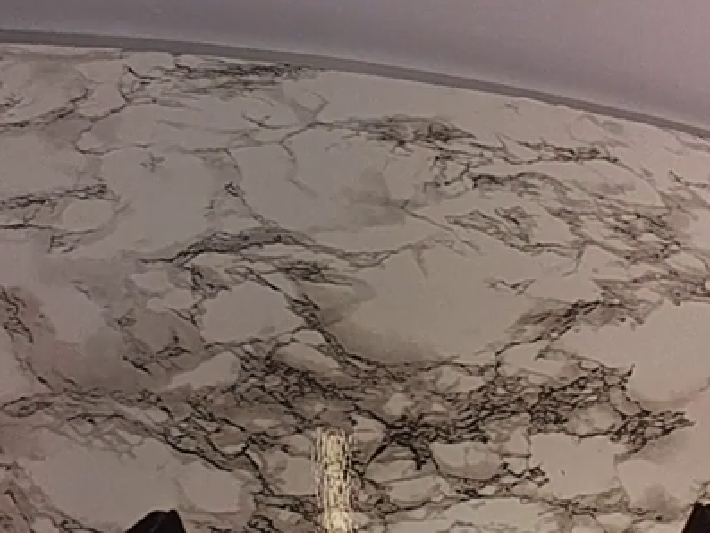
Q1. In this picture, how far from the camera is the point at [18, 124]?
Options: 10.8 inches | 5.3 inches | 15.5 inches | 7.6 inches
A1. 15.5 inches

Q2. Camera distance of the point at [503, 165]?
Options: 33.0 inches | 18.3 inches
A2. 18.3 inches

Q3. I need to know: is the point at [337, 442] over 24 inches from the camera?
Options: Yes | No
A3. No

